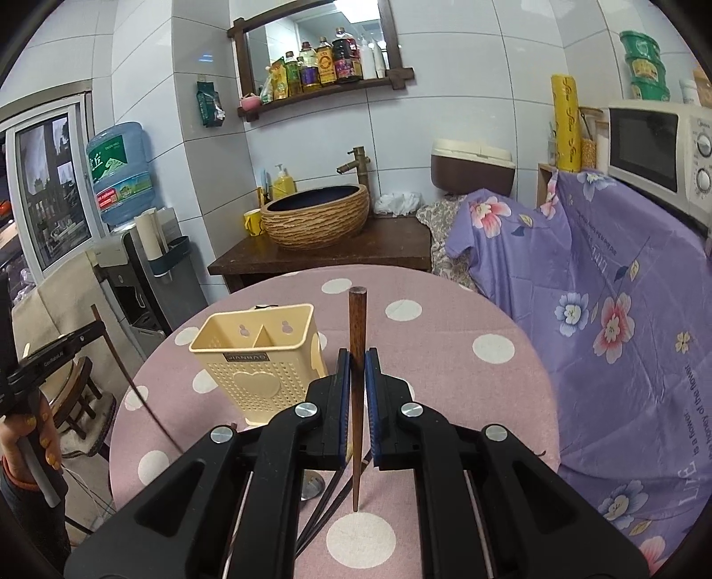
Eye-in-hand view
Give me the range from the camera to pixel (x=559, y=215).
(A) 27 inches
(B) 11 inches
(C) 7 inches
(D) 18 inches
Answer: (A) 27 inches
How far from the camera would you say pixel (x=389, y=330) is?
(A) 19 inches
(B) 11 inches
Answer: (A) 19 inches
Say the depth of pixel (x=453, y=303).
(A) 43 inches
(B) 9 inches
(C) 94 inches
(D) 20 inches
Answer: (D) 20 inches
